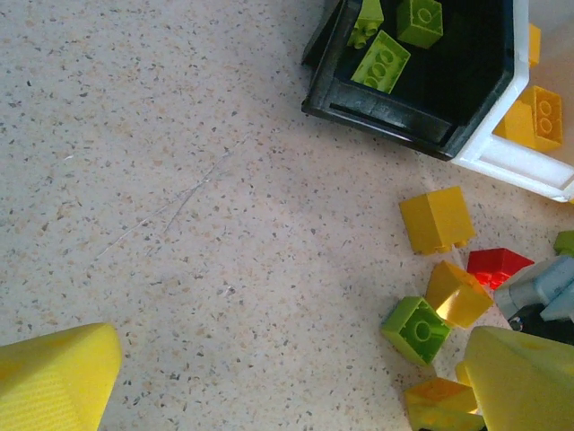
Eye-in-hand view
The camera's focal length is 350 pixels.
Can you tell how far the bricks seen at x=437, y=220 is from the camera? Looks like 24 centimetres.
Say how far the spot at pixel x=339, y=223 is from the spot at pixel x=58, y=234. Looks like 17 centimetres.
camera to the spot at pixel x=222, y=99 distance pls Somewhere near 24 centimetres.
the depth at the spot at pixel x=308, y=341? It's 22 centimetres away.
What's nearer the camera in this picture, the spot at pixel x=339, y=223 or the spot at pixel x=126, y=126? the spot at pixel x=126, y=126
what is distance of the spot at pixel x=103, y=219 to the camera It's roughly 20 centimetres from the lens.
Camera distance of the spot at pixel x=58, y=234? That's 19 centimetres.
